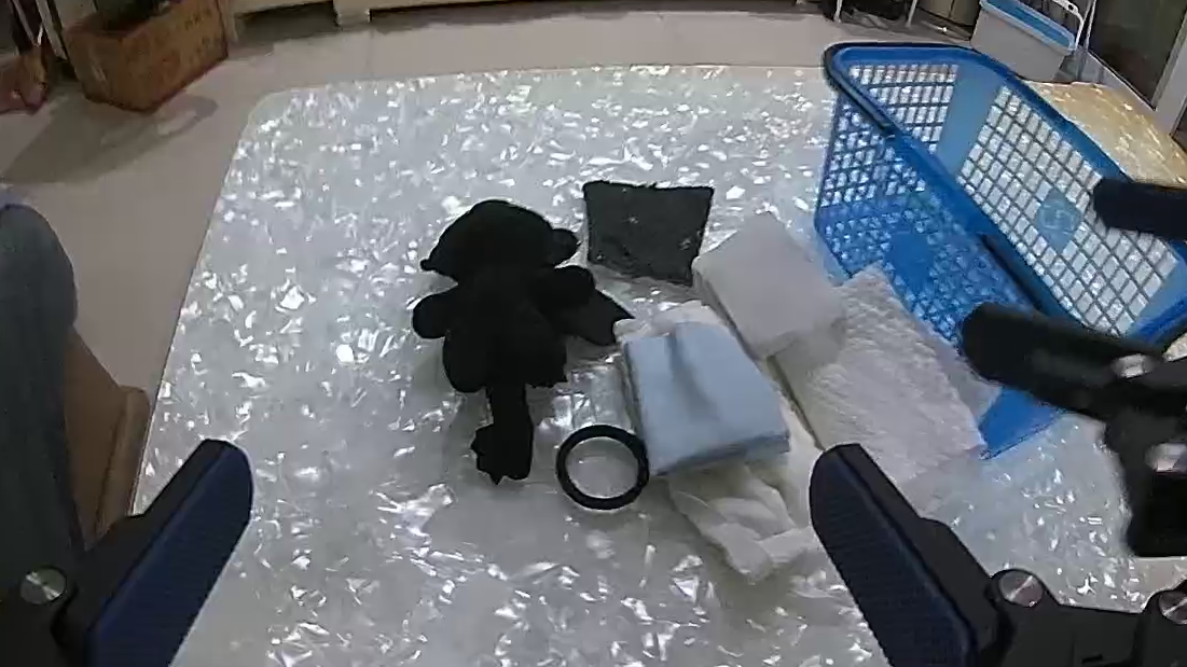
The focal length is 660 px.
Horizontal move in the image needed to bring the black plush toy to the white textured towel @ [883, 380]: right.
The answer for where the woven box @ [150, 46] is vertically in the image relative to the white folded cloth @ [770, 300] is up.
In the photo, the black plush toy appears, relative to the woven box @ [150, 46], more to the right.
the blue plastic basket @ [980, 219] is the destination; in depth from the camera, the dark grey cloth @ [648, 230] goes closer
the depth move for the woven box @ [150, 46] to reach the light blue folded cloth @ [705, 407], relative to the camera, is closer
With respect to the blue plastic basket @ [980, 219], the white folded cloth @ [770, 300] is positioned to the left in the frame.
